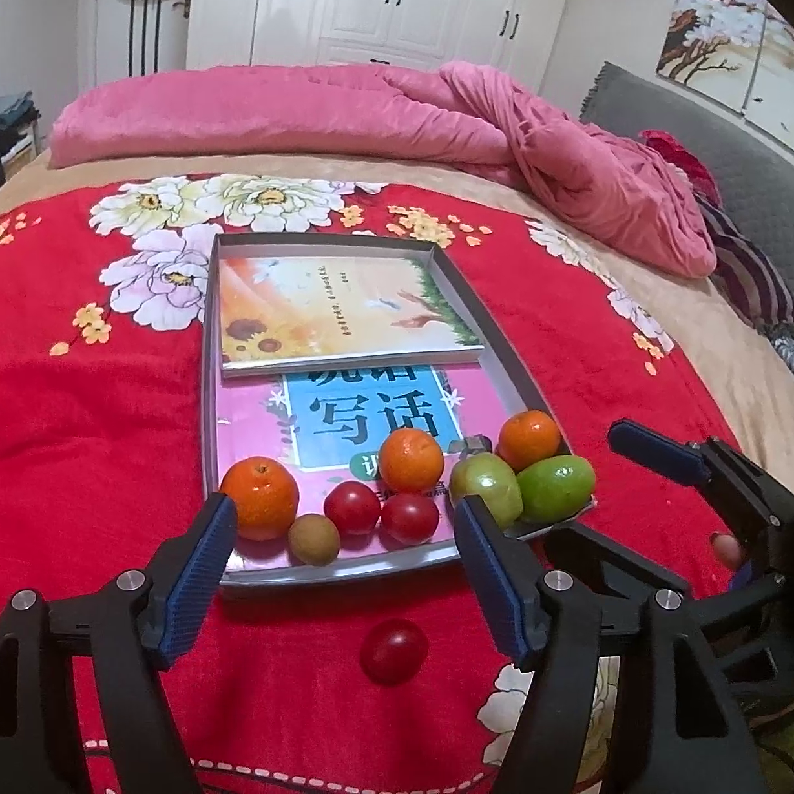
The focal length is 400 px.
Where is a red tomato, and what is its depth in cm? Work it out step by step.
Position in the image: (351, 506)
Edges: (336, 486), (371, 529)
Size in pixels = √((371 - 336)² + (529 - 486)²) = 55 px
Real size ≈ 2.9 cm
Distance = focal length × real size / size in pixels = 400 × 2.9 / 55 = 21.1 cm
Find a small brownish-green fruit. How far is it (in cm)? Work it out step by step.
Position in the image: (312, 533)
Edges: (288, 539), (339, 539)
Size in pixels = 339 - 288 = 51 px
Real size ≈ 2.5 cm
Distance = focal length × real size / size in pixels = 400 × 2.5 / 51 = 19.6 cm
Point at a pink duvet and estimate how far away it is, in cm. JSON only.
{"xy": [470, 119], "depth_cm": 64.9}
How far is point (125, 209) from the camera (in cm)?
36.6
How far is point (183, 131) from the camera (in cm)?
52.3
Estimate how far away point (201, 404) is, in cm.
20.9
